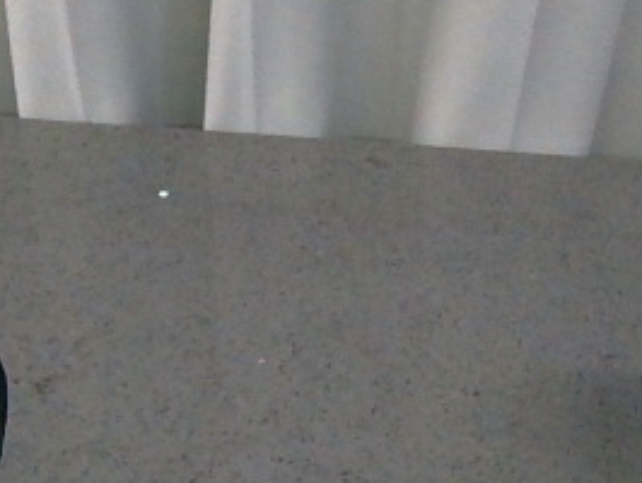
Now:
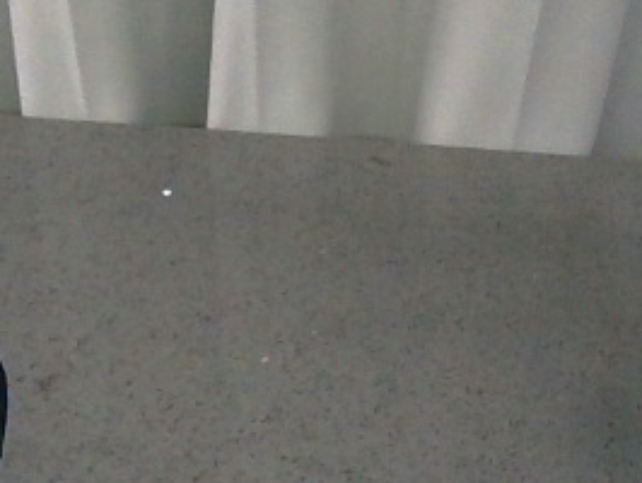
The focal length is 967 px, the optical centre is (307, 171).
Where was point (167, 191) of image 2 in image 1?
[164, 193]
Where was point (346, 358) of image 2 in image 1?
[343, 359]
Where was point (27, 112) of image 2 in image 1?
[24, 113]
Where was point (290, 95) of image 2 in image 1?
[288, 96]
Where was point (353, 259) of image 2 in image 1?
[350, 260]
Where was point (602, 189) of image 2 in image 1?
[599, 190]
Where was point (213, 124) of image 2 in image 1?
[210, 125]
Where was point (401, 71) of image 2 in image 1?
[398, 72]
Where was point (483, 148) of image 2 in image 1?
[481, 149]
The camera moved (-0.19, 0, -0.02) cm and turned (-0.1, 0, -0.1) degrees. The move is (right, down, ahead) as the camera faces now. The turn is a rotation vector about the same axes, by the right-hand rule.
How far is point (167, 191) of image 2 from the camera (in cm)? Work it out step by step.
Same point in image 1: (164, 193)
Lens distortion: small
Corrected for the turn = (164, 193) rotated by (0.1, 0, 0.1) degrees = (164, 191)
Parallax in x = 164 - 167 = -3 px, too small to triangulate
Estimated depth ~ 61.0 cm
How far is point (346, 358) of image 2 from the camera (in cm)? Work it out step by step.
Same point in image 1: (343, 359)
Lens distortion: small
Corrected for the turn = (343, 359) rotated by (0.1, 0, 0.1) degrees = (343, 357)
Parallax in x = 343 - 346 = -3 px, too small to triangulate
Estimated depth ~ 48.5 cm
